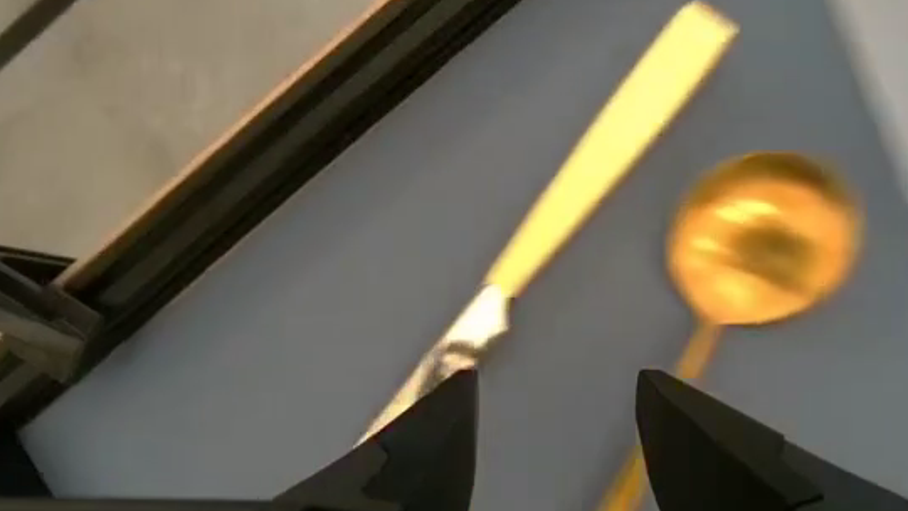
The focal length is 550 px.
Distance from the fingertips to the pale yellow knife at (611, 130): 10 centimeters.
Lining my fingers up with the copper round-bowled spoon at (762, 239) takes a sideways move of 7 centimeters right.
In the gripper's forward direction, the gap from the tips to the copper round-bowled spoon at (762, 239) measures 6 centimeters.
